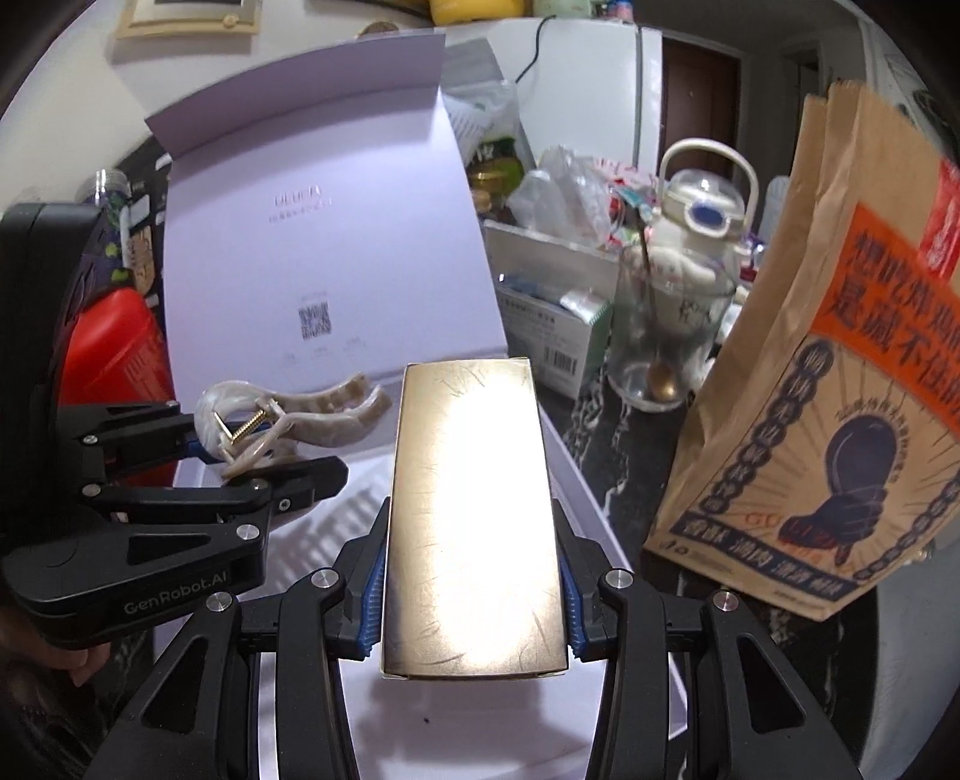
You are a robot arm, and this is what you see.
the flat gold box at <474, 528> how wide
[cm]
roughly 4.3 cm
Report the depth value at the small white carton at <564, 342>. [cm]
The small white carton at <564, 342> sits about 25.3 cm away.
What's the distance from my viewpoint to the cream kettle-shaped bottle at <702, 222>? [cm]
Looks like 23.0 cm.
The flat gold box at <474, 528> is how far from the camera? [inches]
3.6 in.
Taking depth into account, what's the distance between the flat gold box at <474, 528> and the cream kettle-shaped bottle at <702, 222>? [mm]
I get 296 mm.
